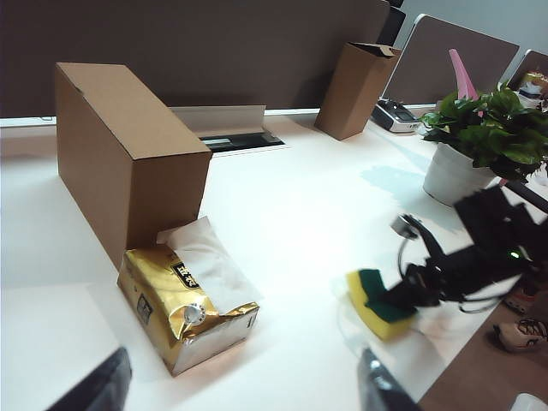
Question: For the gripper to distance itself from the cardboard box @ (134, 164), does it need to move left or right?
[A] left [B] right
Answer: B

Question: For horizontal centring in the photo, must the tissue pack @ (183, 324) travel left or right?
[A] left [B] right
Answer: B

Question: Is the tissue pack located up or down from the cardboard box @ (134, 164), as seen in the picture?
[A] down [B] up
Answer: A

